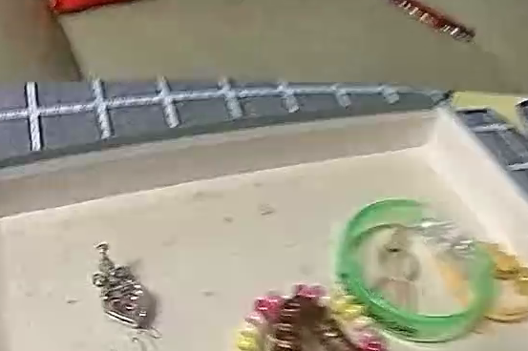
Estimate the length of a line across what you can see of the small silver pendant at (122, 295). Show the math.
True span ≈ 3.5 cm
Edges: (96, 264), (150, 329)
Span in the image = √((150 − 96)² + (329 − 264)²) = 85 px
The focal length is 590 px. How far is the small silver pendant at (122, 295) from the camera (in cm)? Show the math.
Distance = focal length × true span ÷ span in the image = 590 × 3.5 ÷ 85 = 24.3 cm
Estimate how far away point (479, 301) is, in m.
0.26
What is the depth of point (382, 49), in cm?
61.3
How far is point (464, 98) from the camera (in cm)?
40.5
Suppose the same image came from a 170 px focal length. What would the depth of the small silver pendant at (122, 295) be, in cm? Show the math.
Distance = focal length × true span ÷ span in the image = 170 × 3.5 ÷ 85 = 7.0 cm
